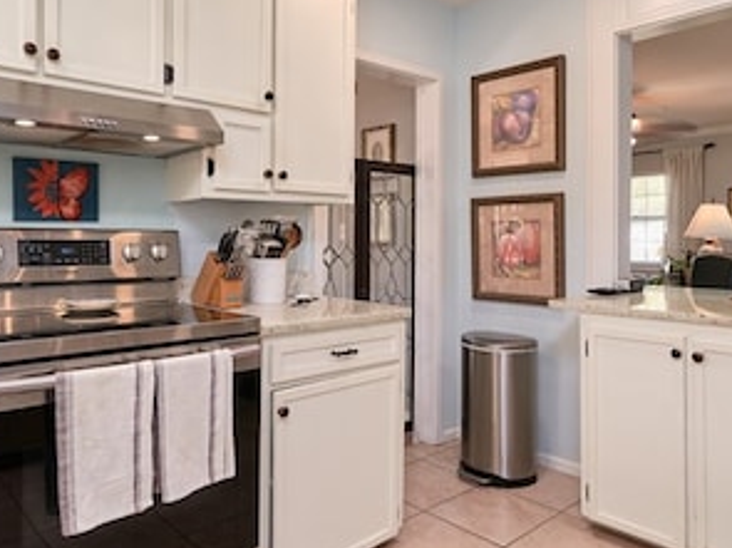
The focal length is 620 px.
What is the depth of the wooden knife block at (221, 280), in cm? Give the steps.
Endpoints: (215, 252), (215, 308)
True size ≈ 21.1 cm
Size in pixels = 308 - 252 = 56 px
Depth = focal length · true size / size in pixels = 620 · 21.1 / 56 = 233.6 cm
